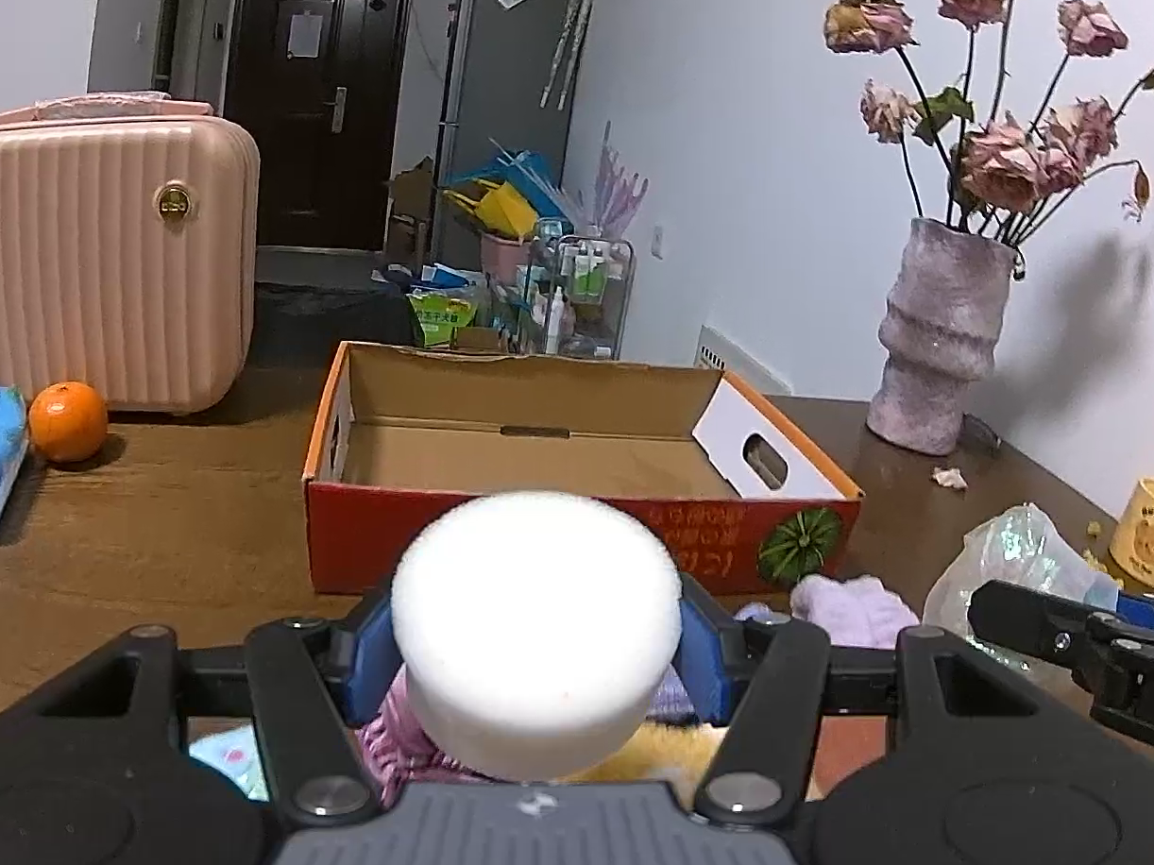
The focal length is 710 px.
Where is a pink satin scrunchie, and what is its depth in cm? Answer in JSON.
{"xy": [403, 740], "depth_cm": 23.5}
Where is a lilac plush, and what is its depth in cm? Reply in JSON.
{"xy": [857, 608], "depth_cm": 32.1}
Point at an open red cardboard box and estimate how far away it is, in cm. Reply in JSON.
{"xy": [573, 448], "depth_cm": 58.4}
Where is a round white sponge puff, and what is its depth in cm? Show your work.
Position in the image: (535, 618)
Opposite edges: (395, 637), (680, 637)
Size in pixels = 680 − 395 = 285 px
True size ≈ 5.0 cm
Distance from the camera = focal length × true size / size in pixels = 710 × 5.0 / 285 = 12.5 cm
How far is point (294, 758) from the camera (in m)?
0.07
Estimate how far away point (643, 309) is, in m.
2.11
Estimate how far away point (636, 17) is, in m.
2.19
